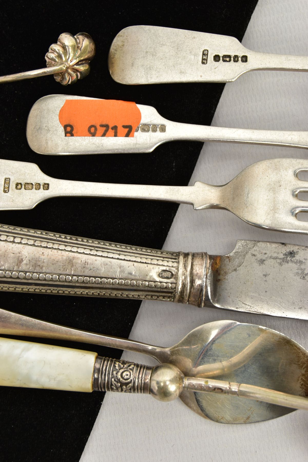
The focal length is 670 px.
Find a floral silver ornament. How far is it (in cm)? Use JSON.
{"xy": [71, 57], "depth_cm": 20.5}
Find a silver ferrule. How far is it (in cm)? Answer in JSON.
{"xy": [121, 376], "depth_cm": 18.6}
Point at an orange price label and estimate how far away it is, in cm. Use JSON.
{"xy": [99, 117], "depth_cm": 20.7}
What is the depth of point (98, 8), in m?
0.215
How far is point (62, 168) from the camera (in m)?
0.210
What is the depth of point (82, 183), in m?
0.203
